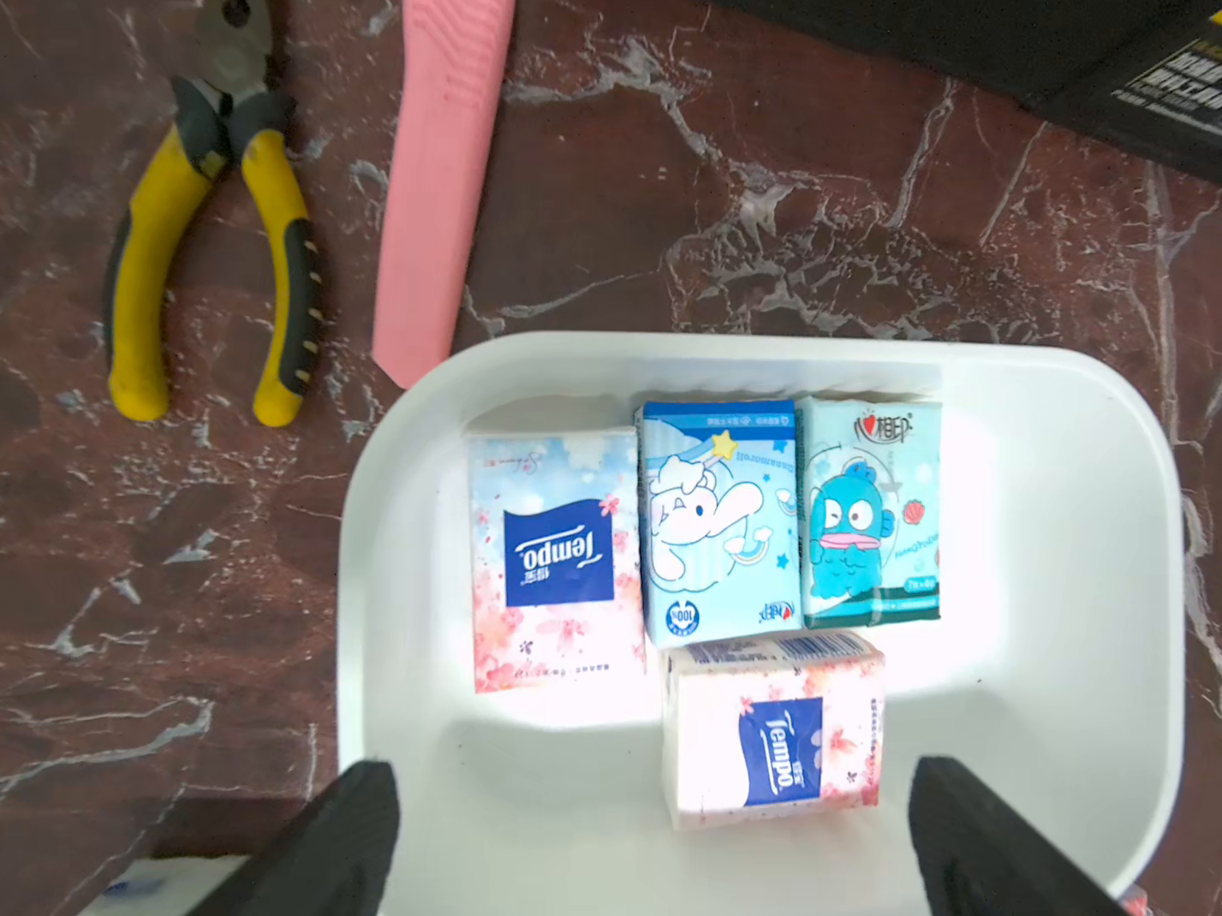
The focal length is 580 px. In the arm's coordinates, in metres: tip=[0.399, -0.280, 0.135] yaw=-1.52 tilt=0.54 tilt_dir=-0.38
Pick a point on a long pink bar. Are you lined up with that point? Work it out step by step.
Long pink bar: at (444, 167)
Spot straight below the gripper: (586, 636)
Error right in the picture ≈ -0.044 m
Error up in the picture ≈ 0.141 m
Picture right, in the arm's axes = (cos(yaw), sin(yaw)) = (cos(-1.52), sin(-1.52)) = (0.051, -0.999)
Picture up, in the arm's axes = (-sin(yaw), cos(yaw)) = (0.999, 0.051)
Move = error right × picture right + error up × picture up = -0.044 × (0.051, -0.999) + 0.141 × (0.999, 0.051) = (0.139, 0.051) m
Target = tip + move = (0.399, -0.280) + (0.139, 0.051) = (0.538, -0.229) m
Distance to move = √(0.139² + 0.051²) = 0.148 m
Lined up (within 0.02 m)? 0.148 ≥ 0.02, so no
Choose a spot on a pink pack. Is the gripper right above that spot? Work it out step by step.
Pink pack: at (558, 558)
Spot straight below the gripper: (586, 636)
Error right in the picture ≈ -0.008 m
Error up in the picture ≈ 0.023 m
Picture right, in the arm's axes = (cos(yaw), sin(yaw)) = (cos(-1.52), sin(-1.52)) = (0.051, -0.999)
Picture up, in the arm's axes = (-sin(yaw), cos(yaw)) = (0.999, 0.051)
Move = error right × picture right + error up × picture up = -0.008 × (0.051, -0.999) + 0.023 × (0.999, 0.051) = (0.023, 0.009) m
Target = tip + move = (0.399, -0.280) + (0.023, 0.009) = (0.422, -0.271) m
Distance to move = √(0.023² + 0.009²) = 0.025 m
Lined up (within 0.02 m)? 0.025 ≥ 0.02, so no
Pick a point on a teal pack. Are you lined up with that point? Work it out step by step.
Teal pack: at (874, 512)
Spot straight below the gripper: (586, 636)
Error right in the picture ≈ 0.098 m
Error up in the picture ≈ 0.035 m
Picture right, in the arm's axes = (cos(yaw), sin(yaw)) = (cos(-1.52), sin(-1.52)) = (0.051, -0.999)
Picture up, in the arm's axes = (-sin(yaw), cos(yaw)) = (0.999, 0.051)
Move = error right × picture right + error up × picture up = 0.098 × (0.051, -0.999) + 0.035 × (0.999, 0.051) = (0.040, -0.096) m
Target = tip + move = (0.399, -0.280) + (0.040, -0.096) = (0.439, -0.376) m
Distance to move = √(0.040² + (-0.096)²) = 0.104 m
Lined up (within 0.02 m)? 0.104 ≥ 0.02, so no
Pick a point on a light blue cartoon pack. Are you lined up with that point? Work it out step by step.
Light blue cartoon pack: at (718, 525)
Spot straight below the gripper: (586, 636)
Error right in the picture ≈ 0.044 m
Error up in the picture ≈ 0.032 m
Picture right, in the arm's axes = (cos(yaw), sin(yaw)) = (cos(-1.52), sin(-1.52)) = (0.051, -0.999)
Picture up, in the arm's axes = (-sin(yaw), cos(yaw)) = (0.999, 0.051)
Move = error right × picture right + error up × picture up = 0.044 × (0.051, -0.999) + 0.032 × (0.999, 0.051) = (0.034, -0.042) m
Target = tip + move = (0.399, -0.280) + (0.034, -0.042) = (0.433, -0.322) m
Distance to move = √(0.034² + (-0.042)²) = 0.054 m
Lined up (within 0.02 m)? 0.054 ≥ 0.02, so no
